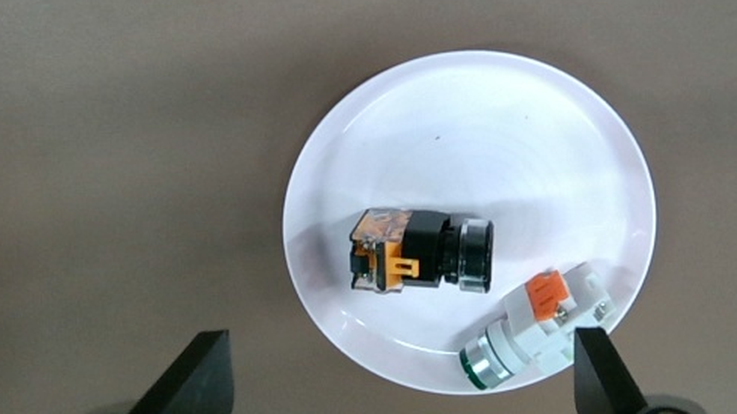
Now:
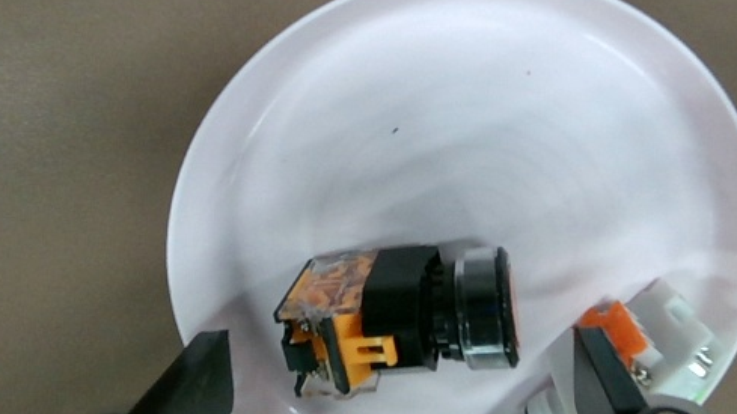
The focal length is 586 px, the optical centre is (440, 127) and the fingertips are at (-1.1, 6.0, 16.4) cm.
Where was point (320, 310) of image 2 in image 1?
[377, 237]
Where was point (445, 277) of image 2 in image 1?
[454, 232]
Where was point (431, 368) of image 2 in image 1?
[436, 285]
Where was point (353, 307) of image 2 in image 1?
[398, 239]
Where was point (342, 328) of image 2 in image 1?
[389, 250]
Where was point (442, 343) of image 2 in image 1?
[446, 270]
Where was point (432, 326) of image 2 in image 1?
[442, 259]
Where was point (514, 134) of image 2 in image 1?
[510, 153]
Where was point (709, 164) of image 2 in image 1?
[627, 195]
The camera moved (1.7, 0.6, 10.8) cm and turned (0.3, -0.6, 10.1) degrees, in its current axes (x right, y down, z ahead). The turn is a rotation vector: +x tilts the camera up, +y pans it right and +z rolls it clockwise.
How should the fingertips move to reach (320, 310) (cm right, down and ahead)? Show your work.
In image 1: (377, 237)
Lens distortion: small
With the camera's turn undone = (377, 237) rotated by (-0.3, 0.6, -10.1) degrees = (404, 249)
Shift in x = 404 - 320 = 84 px
Pixels from centre = 404 - 440 = -36 px
Depth = (focal length * move right - pixels from centre * move ahead) / shift = (586 * 1.7 - (-36) * 10.8) / 84 = (996.2 - (-388.8)) / 84 = 1385 / 84 = 16.5 cm
Right of the camera = (x - centre x) * depth / focal length = (320 - 440) * 16.5 / 586 = -3.4 cm
Down from the camera = (y - centre y) * depth / focal length = (310 - 127) * 16.5 / 586 = 5.2 cm
From the fingertips = (right, down, depth) - fingertips = (-3.4, 5.2, 16.5) - (-1.1, 6.0, 16.4) = (-2.3, -0.8, 0.1) cm
Between the fingers? maybe
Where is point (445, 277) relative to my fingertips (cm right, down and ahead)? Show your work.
In image 1: (454, 232)
Lens distortion: small
With the camera's turn undone = (454, 232) rotated by (-0.3, 0.6, -10.1) degrees = (479, 231)
Shift in y = 231 - 277 = -46 px
Pixels from centre = 231 - 127 = 104 px
Depth = (focal length * move down - pixels from centre * move ahead) / shift = (586 * 0.6 - 104 * 10.8) / (-46) = (351.6 - 1123.2) / (-46) = -771.6 / (-46) = 16.8 cm
Right of the camera = (x - centre x) * depth / focal length = (445 - 440) * 16.8 / 586 = 0.1 cm
Down from the camera = (y - centre y) * depth / focal length = (277 - 127) * 16.8 / 586 = 4.3 cm
From the fingertips = (right, down, depth) - fingertips = (0.1, 4.3, 16.8) - (-1.1, 6.0, 16.4) = (1.2, -1.7, 0.4) cm
Between the fingers? maybe
